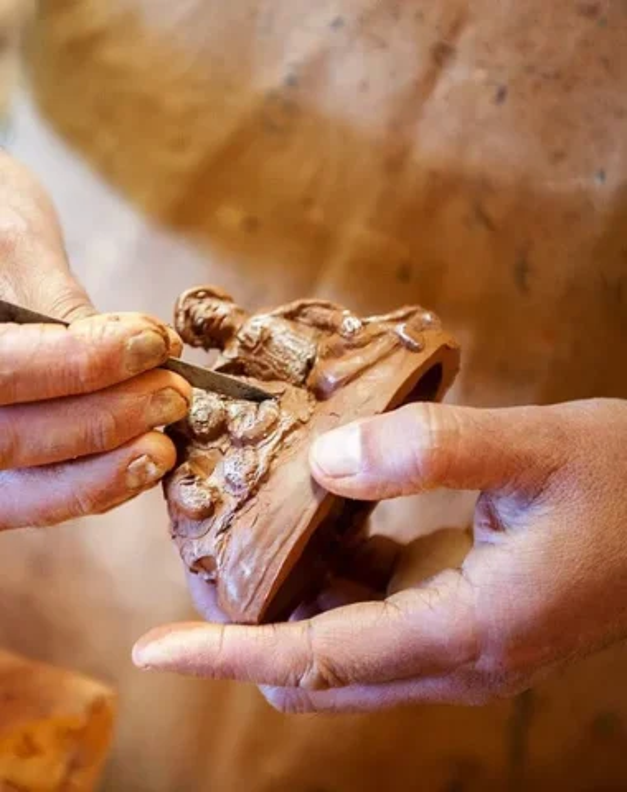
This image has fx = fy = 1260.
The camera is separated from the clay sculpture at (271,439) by 30cm.
